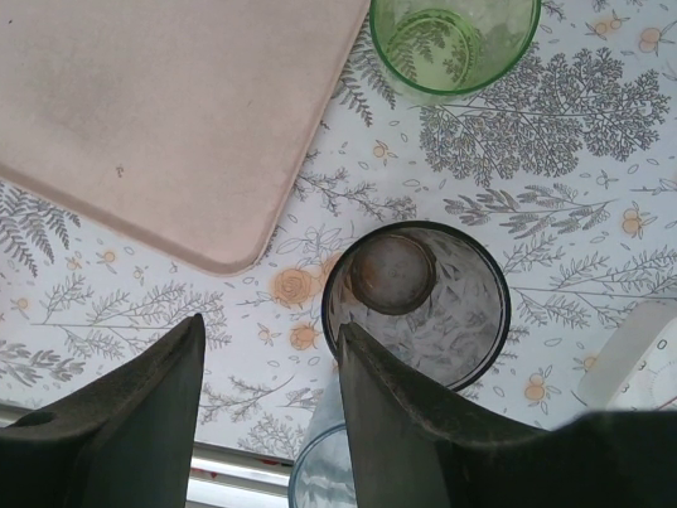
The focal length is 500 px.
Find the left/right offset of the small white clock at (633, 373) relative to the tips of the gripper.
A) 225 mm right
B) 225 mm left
A) 225 mm right
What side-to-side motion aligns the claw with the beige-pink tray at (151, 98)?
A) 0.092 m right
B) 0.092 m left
B) 0.092 m left
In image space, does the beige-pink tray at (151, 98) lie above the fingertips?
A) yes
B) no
A) yes
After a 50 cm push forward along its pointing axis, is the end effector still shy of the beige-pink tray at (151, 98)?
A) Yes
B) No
B) No
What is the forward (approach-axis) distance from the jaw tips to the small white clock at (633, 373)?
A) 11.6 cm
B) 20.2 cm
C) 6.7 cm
C) 6.7 cm
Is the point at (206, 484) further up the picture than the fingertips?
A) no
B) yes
A) no
